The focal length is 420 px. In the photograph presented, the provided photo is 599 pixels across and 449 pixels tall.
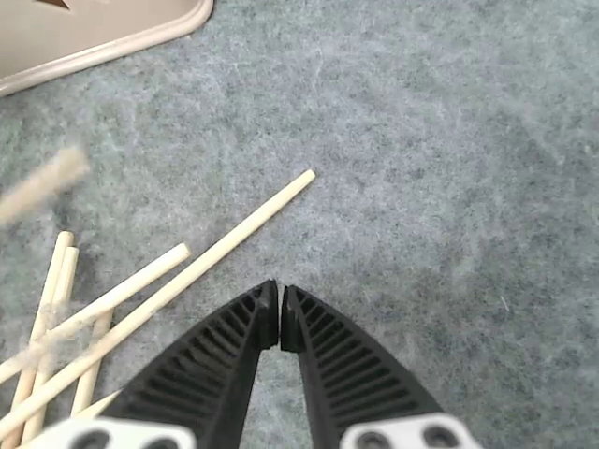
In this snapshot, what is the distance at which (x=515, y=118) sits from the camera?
0.548 feet

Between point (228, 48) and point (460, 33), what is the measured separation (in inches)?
4.12

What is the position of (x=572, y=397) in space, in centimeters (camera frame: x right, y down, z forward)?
(8.3, 5.4, 13.3)

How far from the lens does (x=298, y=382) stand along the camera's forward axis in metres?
0.15

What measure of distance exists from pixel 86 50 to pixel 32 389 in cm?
15.4

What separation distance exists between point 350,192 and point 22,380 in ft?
0.46

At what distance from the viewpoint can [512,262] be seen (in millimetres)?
149

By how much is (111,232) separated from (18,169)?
0.06m

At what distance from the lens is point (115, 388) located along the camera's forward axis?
0.15m

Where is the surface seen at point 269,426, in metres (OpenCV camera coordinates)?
(-0.013, 0.068, 0.143)

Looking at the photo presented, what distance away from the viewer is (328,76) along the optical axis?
0.613 feet

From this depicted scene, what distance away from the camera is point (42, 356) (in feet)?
0.52

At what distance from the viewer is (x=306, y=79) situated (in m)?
0.19

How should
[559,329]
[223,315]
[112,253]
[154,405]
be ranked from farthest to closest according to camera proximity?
1. [112,253]
2. [559,329]
3. [223,315]
4. [154,405]

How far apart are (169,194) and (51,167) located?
6.1 centimetres

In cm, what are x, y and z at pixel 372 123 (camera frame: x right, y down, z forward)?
(2.7, -4.3, 17.6)

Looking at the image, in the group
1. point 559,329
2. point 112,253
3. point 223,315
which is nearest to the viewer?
point 223,315

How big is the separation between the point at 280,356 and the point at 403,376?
0.227 feet

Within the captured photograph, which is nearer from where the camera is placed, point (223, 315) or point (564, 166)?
point (223, 315)

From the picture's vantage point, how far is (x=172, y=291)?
160mm

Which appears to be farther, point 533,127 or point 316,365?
point 533,127

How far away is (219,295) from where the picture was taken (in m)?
0.16

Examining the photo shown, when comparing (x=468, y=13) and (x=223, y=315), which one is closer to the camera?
(x=223, y=315)
